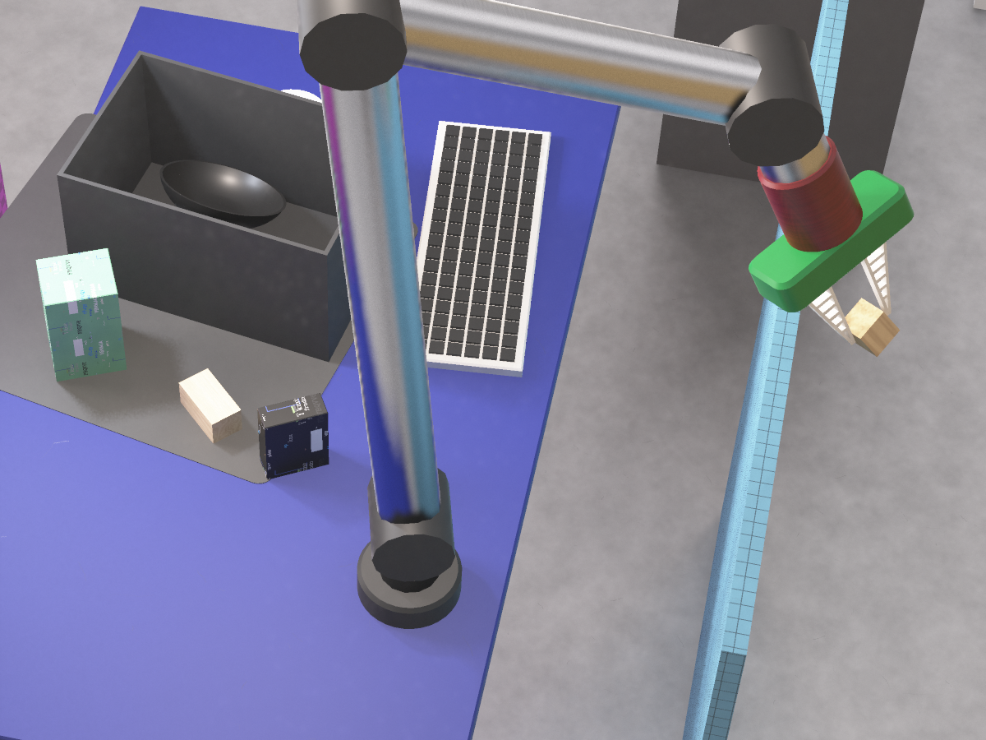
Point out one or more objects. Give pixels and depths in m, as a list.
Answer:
- block [210,405]: 2.480 m
- cube [871,327]: 2.110 m

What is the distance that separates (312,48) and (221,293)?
2.665 feet

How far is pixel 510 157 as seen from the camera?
9.005 ft

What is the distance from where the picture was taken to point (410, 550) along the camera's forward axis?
89.20 inches

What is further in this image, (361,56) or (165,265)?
(165,265)

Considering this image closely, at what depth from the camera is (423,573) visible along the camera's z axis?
2297mm

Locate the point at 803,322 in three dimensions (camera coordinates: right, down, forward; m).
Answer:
(0.475, -0.072, 3.694)

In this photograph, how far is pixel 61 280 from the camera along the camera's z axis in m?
2.458

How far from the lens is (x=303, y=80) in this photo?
9.296 feet

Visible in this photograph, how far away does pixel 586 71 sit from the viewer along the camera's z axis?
1853 mm

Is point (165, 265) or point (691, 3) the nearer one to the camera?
point (165, 265)

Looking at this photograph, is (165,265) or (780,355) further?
(165,265)

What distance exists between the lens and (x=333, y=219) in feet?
8.828

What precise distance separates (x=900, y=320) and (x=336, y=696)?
5.400ft

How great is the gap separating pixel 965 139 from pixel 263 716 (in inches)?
81.40

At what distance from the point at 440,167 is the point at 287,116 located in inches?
8.42

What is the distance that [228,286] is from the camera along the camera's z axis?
252.7 cm

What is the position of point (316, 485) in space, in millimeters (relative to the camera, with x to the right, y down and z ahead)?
(-180, 118, 2463)
